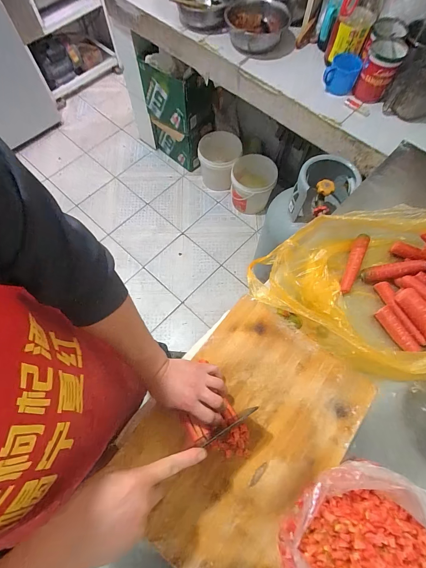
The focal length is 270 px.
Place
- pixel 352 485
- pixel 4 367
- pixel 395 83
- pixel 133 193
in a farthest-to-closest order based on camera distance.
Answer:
pixel 133 193, pixel 395 83, pixel 352 485, pixel 4 367

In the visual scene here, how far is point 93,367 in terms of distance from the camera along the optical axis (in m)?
0.394

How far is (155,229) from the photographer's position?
1.627 meters

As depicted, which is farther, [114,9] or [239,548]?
[114,9]

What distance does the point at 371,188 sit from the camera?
726 millimetres

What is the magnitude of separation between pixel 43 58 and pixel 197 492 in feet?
8.518

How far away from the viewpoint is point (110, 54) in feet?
6.979

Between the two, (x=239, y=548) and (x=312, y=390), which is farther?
(x=312, y=390)

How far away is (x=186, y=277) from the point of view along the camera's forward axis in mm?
1494

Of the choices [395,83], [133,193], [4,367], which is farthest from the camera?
[133,193]

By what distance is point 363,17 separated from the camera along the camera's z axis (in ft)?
2.724

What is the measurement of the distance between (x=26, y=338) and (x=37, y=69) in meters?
2.482

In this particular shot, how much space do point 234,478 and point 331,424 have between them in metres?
0.195

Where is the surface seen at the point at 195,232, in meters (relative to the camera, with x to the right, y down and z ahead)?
(-0.102, -0.287, 1.612)

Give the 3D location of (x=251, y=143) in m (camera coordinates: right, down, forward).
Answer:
(0.241, -0.870, 1.776)

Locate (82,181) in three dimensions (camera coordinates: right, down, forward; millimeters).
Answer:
(-826, -638, 1764)

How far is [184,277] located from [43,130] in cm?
150.2

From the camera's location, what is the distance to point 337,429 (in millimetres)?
475

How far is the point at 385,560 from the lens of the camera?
1.115 feet

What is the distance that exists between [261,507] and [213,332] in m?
0.300

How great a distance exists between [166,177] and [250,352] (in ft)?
5.031

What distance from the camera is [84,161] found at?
1.857m

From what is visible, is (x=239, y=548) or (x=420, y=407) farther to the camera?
(x=420, y=407)
